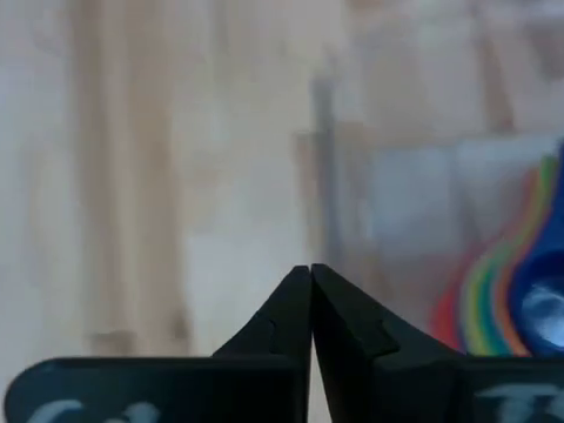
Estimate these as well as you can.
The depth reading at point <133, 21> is 31 centimeters.
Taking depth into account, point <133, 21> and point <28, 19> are 11 centimeters apart.
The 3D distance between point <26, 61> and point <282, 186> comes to 26 centimeters.
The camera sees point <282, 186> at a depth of 26 centimeters.
